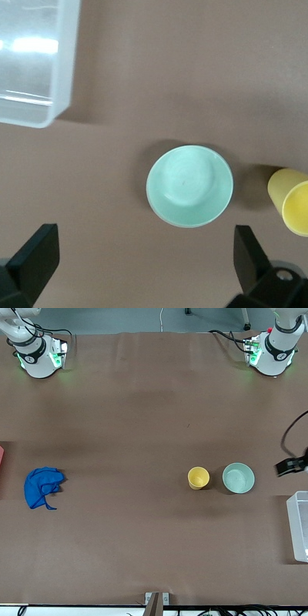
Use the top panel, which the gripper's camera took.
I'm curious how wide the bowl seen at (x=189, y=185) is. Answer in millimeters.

124 millimeters

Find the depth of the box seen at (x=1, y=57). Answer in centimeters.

41.7 centimeters

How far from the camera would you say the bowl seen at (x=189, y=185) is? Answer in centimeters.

45.4 centimeters

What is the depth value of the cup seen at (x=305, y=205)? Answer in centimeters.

41.4 centimeters

